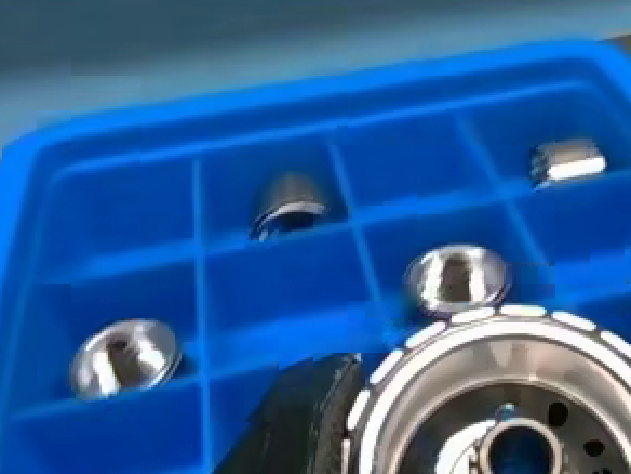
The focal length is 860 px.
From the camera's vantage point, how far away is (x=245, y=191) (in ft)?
1.01

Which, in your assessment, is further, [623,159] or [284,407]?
[623,159]

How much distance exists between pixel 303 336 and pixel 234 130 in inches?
3.00

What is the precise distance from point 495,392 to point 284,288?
7.56 inches

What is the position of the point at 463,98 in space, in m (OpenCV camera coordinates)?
(0.055, -0.051, 0.312)

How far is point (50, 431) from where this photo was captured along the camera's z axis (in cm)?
23.0

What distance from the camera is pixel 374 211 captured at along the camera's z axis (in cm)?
32.1

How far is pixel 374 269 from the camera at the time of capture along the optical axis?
0.906 ft

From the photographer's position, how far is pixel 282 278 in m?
0.28

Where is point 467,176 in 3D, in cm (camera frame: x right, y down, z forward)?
(5.8, -2.3, 31.9)

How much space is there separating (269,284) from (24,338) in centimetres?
7.4

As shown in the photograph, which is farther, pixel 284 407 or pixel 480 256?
pixel 480 256

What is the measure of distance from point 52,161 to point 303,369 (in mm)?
221

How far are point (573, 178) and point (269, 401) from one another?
8.43 inches

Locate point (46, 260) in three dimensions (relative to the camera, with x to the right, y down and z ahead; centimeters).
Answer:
(-8.2, 0.7, 27.3)

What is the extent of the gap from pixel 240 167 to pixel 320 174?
0.093 ft

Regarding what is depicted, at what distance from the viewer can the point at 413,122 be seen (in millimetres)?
309

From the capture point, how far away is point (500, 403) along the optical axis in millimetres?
88

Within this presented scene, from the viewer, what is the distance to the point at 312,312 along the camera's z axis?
286mm

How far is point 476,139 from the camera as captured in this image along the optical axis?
0.31 meters

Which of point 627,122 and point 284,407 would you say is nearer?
point 284,407
